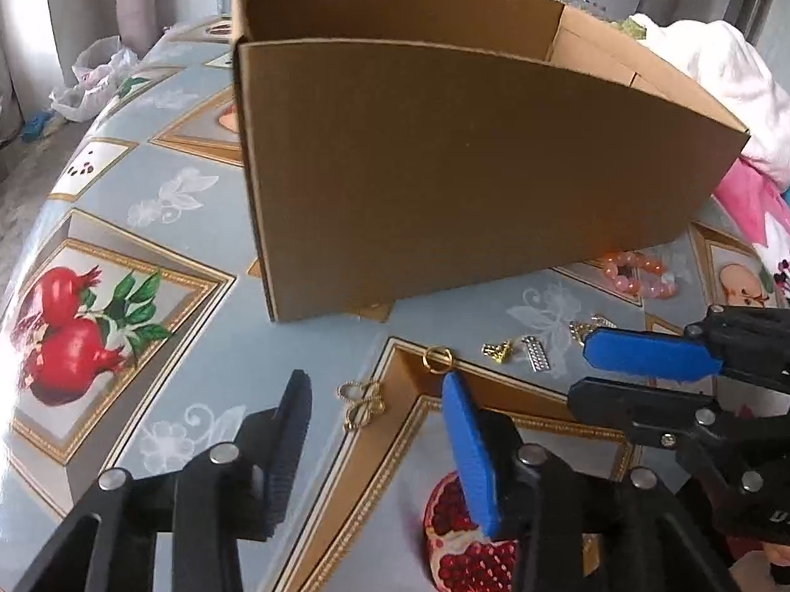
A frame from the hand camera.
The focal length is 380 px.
[request] What's the minimum gripper opening that fits around the gold charm @ (x=363, y=398)?
[reply] 1.4 cm
[request] Can you tell me whether the gold charm @ (x=363, y=398) or the brown cardboard box @ (x=435, y=133) is closer to the camera?
[reply] the brown cardboard box
